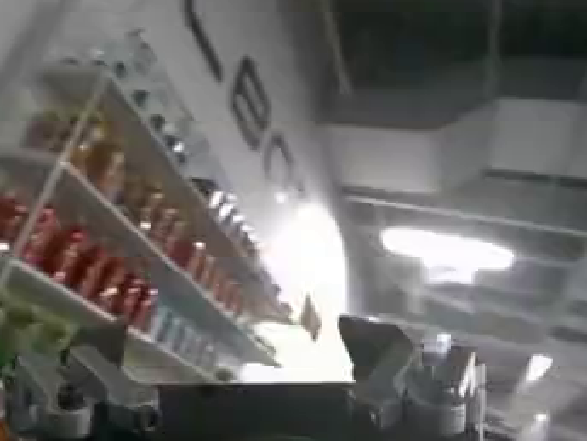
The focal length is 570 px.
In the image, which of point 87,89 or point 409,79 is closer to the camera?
point 87,89

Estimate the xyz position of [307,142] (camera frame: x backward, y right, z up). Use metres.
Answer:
(-4.841, 0.102, 0.666)

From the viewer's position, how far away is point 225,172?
347.9cm

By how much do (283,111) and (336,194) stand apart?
209.5cm

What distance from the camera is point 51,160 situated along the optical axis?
156.5 centimetres

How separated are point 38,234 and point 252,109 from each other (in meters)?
2.204

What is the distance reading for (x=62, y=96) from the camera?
1786mm

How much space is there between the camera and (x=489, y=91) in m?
4.582

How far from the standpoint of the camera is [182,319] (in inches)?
116.97

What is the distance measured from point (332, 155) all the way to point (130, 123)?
3.637 metres

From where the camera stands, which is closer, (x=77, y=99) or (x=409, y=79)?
(x=77, y=99)

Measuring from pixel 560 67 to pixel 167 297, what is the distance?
3525 mm

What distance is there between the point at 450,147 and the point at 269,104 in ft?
5.545

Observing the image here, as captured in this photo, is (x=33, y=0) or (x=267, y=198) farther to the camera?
(x=267, y=198)

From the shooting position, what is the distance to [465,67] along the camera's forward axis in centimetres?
481.3

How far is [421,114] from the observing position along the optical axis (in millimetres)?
4707

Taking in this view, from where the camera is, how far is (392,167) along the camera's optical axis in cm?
523.1

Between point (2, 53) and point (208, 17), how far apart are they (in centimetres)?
137.6

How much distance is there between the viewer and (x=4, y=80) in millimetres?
1739

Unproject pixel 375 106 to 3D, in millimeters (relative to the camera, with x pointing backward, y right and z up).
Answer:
(-4880, 673, 965)

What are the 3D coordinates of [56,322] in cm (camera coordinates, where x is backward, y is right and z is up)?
(-182.0, -79.6, -34.5)
